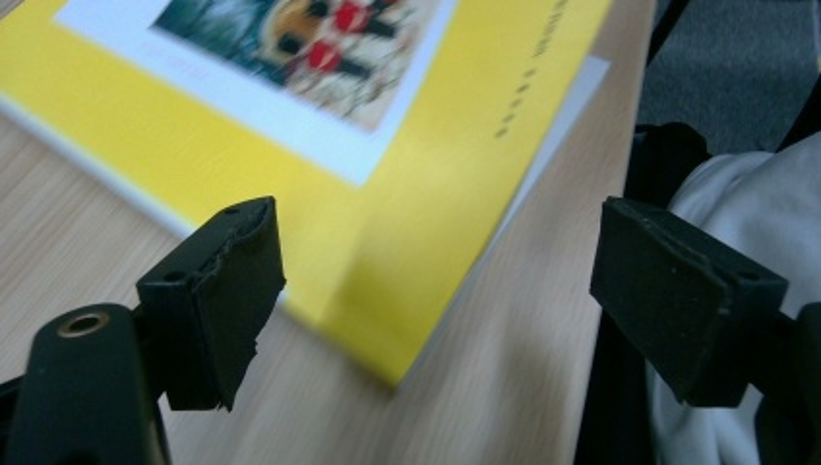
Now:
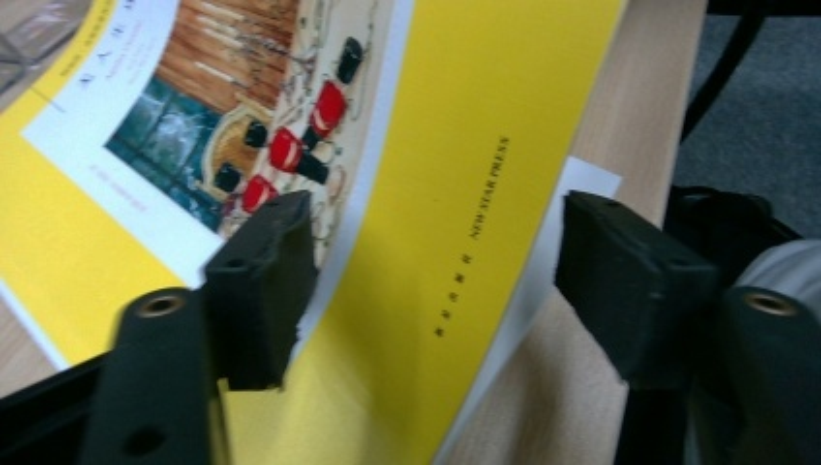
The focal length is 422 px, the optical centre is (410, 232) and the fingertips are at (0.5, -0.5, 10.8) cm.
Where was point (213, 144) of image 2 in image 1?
[273, 18]
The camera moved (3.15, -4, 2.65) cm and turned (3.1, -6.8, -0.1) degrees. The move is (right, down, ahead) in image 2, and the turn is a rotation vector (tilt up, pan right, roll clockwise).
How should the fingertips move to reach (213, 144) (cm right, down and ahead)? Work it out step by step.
Match in image 1: (273, 18)
Lens distortion: small
With the camera's turn undone = (273, 18) rotated by (-3.1, 6.8, 0.1) degrees = (330, 52)
Disparity in x = 330 - 213 = 117 px
Pixels from centre = 330 - 410 = -80 px
Depth = (focal length * move right - pixels from centre * move ahead) / disparity = (422 * 3.15 - (-80) * 2.65) / 117 = (1329.3 - (-212)) / 117 = 1541.3 / 117 = 13.2 cm
Right of the camera = (x - centre x) * depth / focal length = (213 - 410) * 13.2 / 422 = -6.2 cm
Down from the camera = (y - centre y) * depth / focal length = (144 - 232) * 13.2 / 422 = -2.8 cm
From the fingertips = (right, down, depth) - fingertips = (-6.2, -2.8, 13.2) - (0.5, -0.5, 10.8) = (-6.7, -2.3, 2.4) cm
Would the fingertips close on that exact spot? no
